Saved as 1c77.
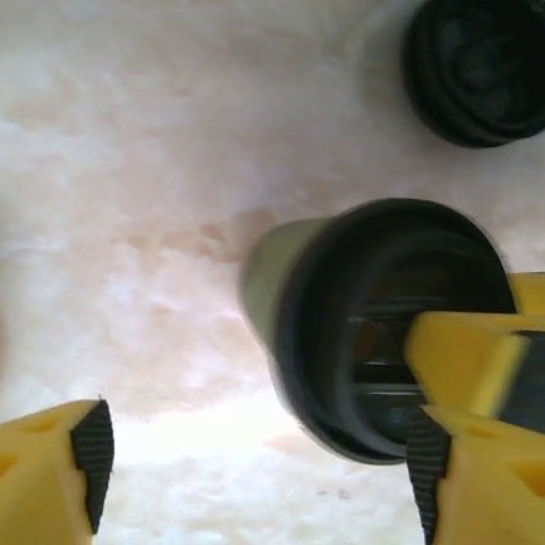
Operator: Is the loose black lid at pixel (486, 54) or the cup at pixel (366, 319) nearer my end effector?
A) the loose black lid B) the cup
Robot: B
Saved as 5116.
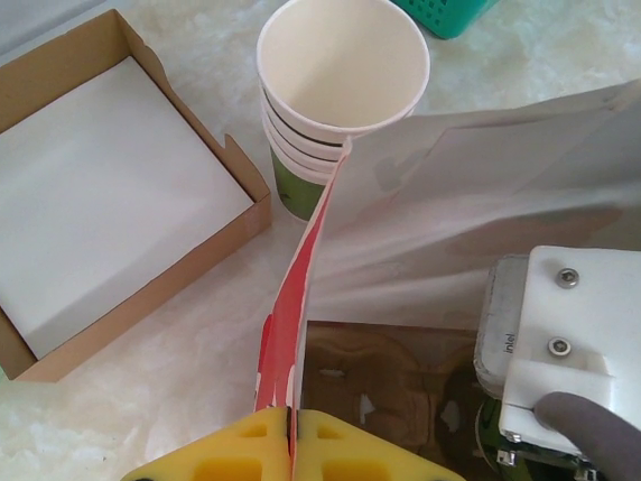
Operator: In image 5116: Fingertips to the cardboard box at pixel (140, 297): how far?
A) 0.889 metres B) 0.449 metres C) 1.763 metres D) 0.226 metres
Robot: D
